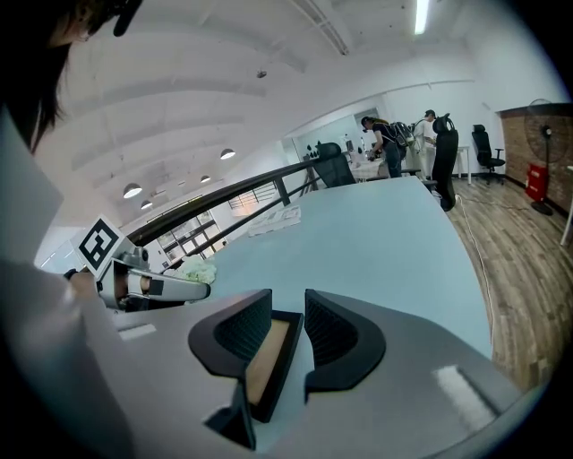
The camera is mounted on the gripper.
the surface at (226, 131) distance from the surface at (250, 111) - 4 feet
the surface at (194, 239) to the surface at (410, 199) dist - 18 feet
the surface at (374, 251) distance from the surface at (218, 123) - 17 feet
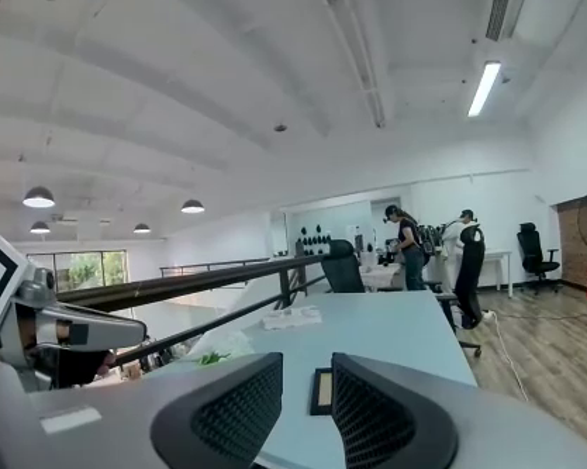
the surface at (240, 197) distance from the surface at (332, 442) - 18 feet
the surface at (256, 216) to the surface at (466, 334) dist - 15 feet
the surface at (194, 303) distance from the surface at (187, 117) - 14 feet
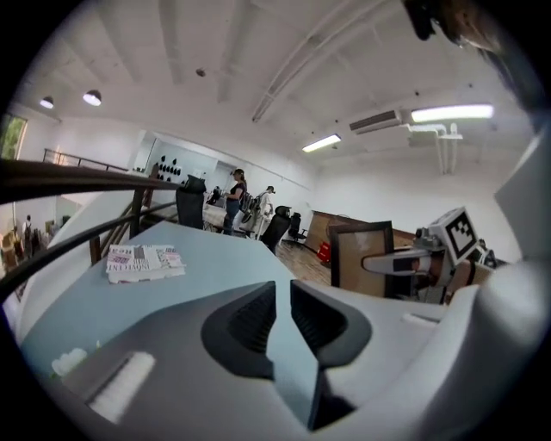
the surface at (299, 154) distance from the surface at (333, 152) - 4 feet
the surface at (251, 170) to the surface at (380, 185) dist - 11 feet
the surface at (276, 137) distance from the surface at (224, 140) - 5 feet
